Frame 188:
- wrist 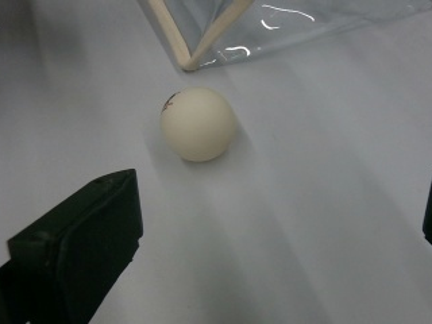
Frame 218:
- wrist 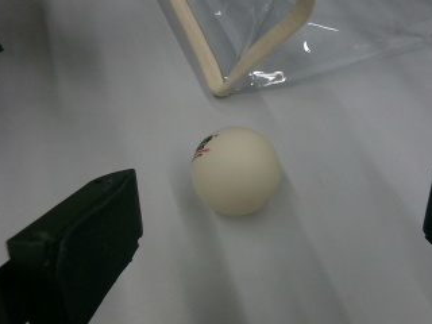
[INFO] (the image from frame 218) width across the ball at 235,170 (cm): 3.7
